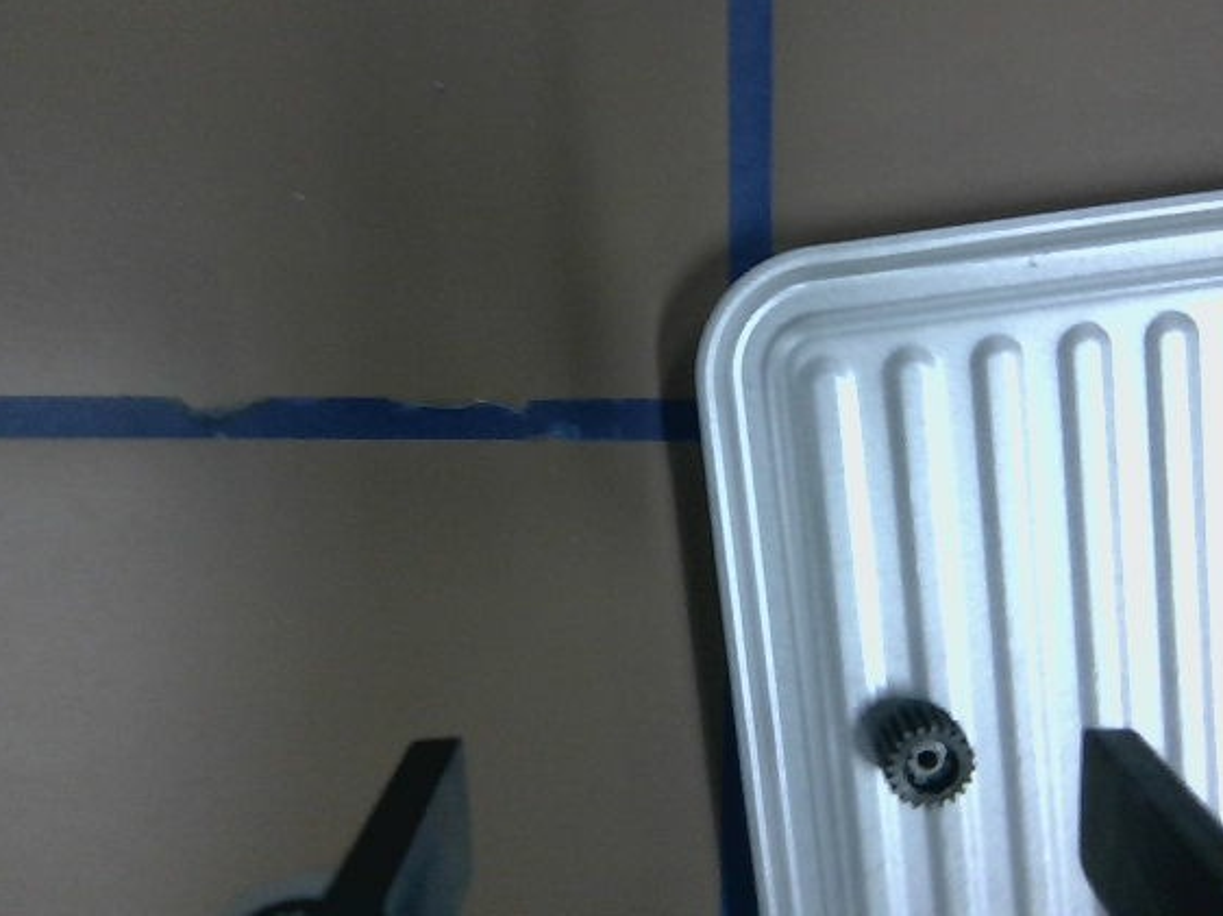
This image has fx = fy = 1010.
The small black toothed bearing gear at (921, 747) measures 0.021 m across.
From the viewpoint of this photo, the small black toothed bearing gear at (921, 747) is 0.240 m away.
